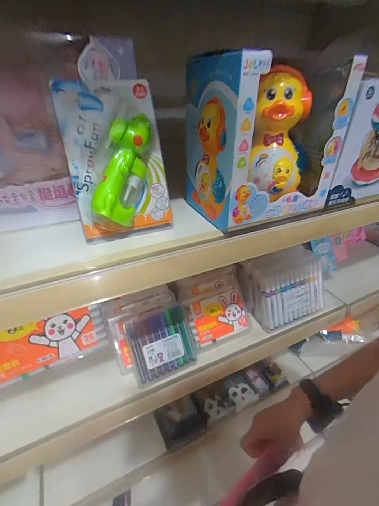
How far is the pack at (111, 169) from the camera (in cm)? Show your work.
Edges: (98, 81), (129, 234)
True span ≈ 21.2 cm
Span in pixels = sqrt((129 - 98)^2 + (234 - 81)^2) = 156 px
Focal length ≈ 260 px
Distance from the camera = focal length * true span / span in pixels = 260 * 21.2 / 156 = 35.3 cm
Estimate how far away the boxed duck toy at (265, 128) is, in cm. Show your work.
Edges: (245, 48), (244, 226)
True span ≈ 28.4 cm
Span in pixels = sqrt((245 - 244)^2 + (226 - 48)^2) = 178 px
Distance from the camera = focal length * true span / span in pixels = 260 * 28.4 / 178 = 41.5 cm
